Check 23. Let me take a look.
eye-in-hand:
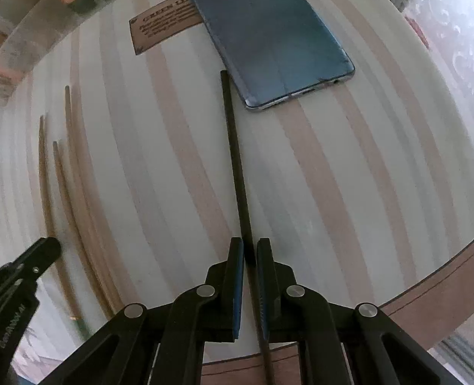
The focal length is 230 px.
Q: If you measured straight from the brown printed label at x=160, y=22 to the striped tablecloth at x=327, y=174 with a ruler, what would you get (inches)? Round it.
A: 7
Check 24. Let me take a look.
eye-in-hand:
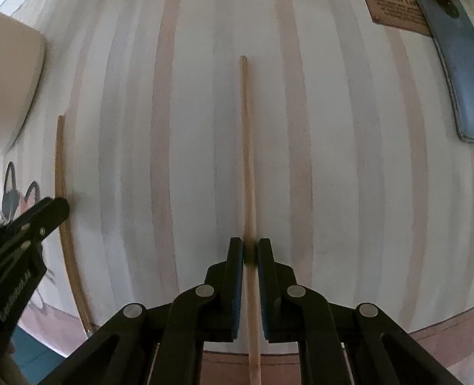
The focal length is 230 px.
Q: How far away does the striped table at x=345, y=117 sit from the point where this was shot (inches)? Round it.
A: 6
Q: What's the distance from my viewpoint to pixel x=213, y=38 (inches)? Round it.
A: 6
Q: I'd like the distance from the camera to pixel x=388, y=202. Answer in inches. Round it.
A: 6
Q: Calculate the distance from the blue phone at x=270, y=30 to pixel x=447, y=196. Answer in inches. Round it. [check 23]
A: 7
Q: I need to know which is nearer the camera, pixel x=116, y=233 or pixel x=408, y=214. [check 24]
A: pixel x=408, y=214
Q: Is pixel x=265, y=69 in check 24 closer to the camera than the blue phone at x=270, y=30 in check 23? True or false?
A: False.
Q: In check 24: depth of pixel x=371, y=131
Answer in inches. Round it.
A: 6
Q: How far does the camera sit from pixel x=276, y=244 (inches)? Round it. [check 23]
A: 5
